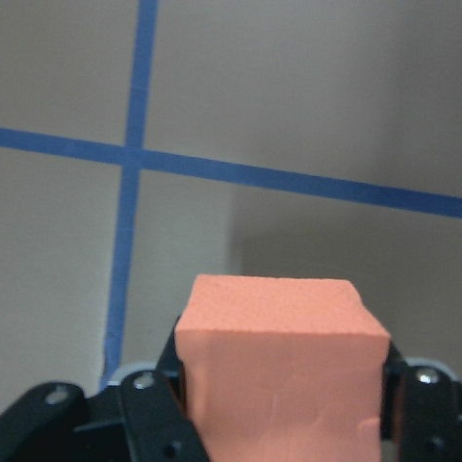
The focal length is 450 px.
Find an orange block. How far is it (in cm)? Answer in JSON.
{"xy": [283, 355], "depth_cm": 12.1}
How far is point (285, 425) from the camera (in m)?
0.123
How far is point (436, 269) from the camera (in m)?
0.220
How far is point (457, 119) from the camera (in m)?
0.214
